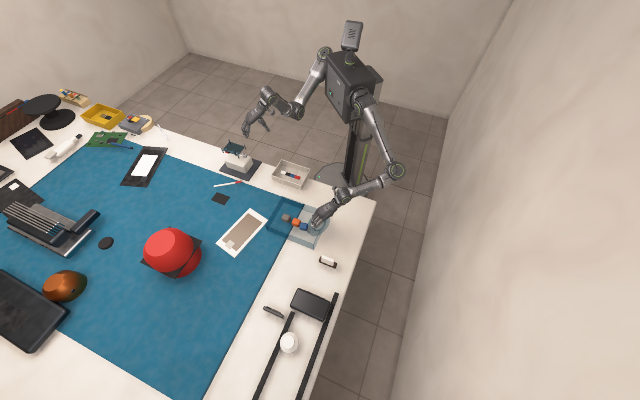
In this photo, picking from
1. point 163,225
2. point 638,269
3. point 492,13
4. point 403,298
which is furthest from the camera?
point 492,13

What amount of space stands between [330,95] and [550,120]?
46.94 inches

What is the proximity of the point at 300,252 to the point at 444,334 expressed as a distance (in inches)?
37.41

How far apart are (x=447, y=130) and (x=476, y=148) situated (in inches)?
61.73

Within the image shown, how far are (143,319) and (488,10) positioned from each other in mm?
3854

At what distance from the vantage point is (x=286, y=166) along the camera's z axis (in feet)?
6.806

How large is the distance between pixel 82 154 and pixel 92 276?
1170mm

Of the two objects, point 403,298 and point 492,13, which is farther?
point 492,13

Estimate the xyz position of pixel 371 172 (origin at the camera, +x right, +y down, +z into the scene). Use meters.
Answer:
(0.617, -0.330, 3.010)

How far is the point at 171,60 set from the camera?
414.6 centimetres

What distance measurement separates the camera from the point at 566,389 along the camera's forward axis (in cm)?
62.6

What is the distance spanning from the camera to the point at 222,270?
63.28 inches

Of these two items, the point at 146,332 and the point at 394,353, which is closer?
the point at 146,332

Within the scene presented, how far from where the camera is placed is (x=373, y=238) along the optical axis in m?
2.554

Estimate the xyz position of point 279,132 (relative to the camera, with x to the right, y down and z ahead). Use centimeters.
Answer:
(-54.2, -90.3, 336.0)

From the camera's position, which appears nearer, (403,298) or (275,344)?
(275,344)

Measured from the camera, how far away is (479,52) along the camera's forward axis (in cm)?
278.2

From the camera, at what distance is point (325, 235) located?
175.3cm

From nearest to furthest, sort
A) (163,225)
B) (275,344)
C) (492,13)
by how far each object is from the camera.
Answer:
(275,344), (163,225), (492,13)

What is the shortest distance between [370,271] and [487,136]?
4.785 feet

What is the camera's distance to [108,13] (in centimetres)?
314.9

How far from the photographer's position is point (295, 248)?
1.700m

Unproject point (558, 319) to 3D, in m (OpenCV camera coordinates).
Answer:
(0.681, 0.341, 0.717)
